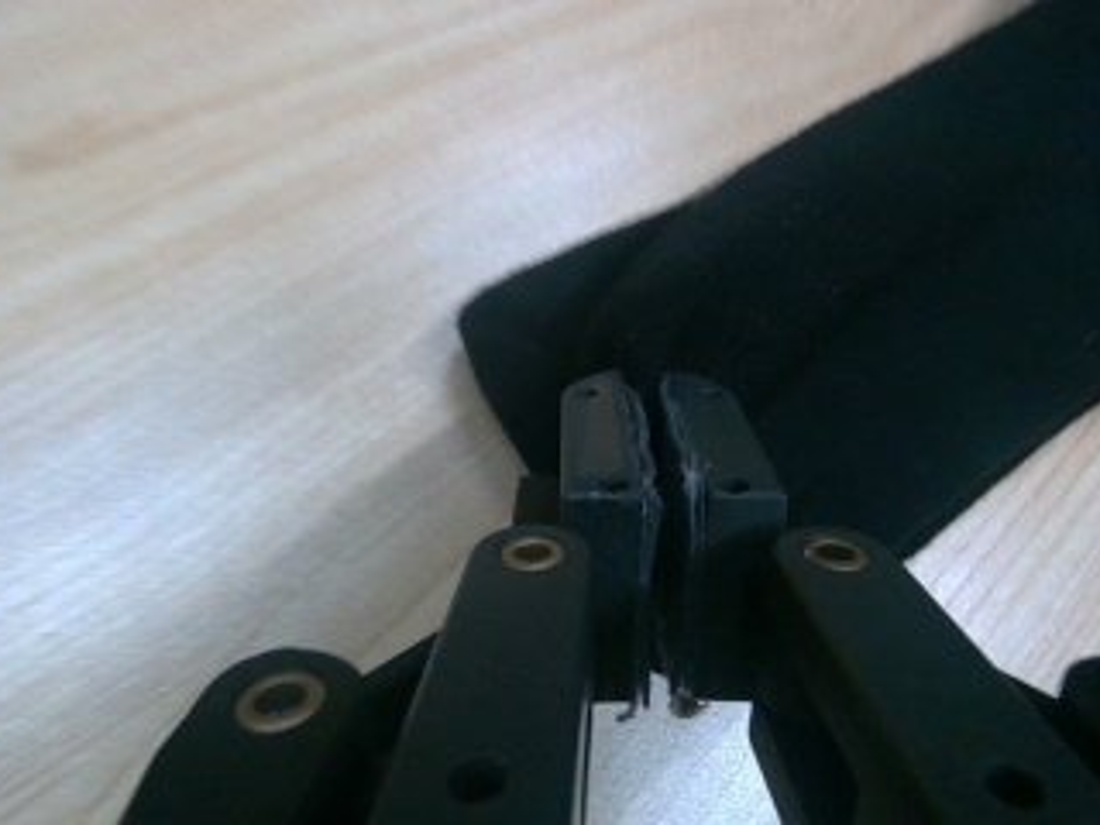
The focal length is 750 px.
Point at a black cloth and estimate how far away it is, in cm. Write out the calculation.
Location: (1022, 225)
Edges: (845, 111), (1024, 456)
Size in pixels = sqrt((1024 - 845)^2 + (456 - 111)^2) = 389 px
True size ≈ 8.5 cm
Distance from the camera = focal length * true size / size in pixels = 750 * 8.5 / 389 = 16.4 cm
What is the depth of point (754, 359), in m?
0.13
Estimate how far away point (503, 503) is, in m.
0.13
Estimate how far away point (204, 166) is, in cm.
14.0
